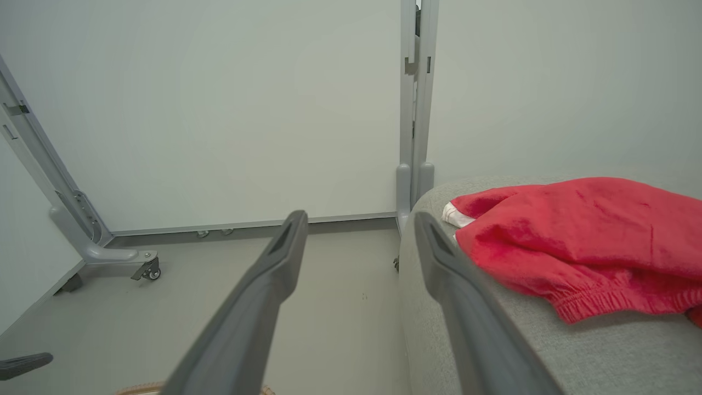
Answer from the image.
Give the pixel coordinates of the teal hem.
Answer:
not visible
How far off is pixel x=592, y=116 from whoever took this picture? Use m. Just the number.
Answer:
0.676
Camera-wise, pixel x=73, y=290 or the grey seat at x=603, y=350, which is closer?
Answer:
grey seat at x=603, y=350
